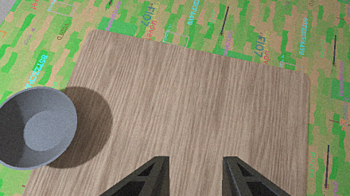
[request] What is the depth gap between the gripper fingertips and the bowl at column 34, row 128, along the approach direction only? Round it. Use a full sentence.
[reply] The fingertips would draw level with the bowl after a forward move of 11in.
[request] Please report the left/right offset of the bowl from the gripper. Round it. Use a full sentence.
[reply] Laterally, the bowl lies away from the gripper tips by 9in left.
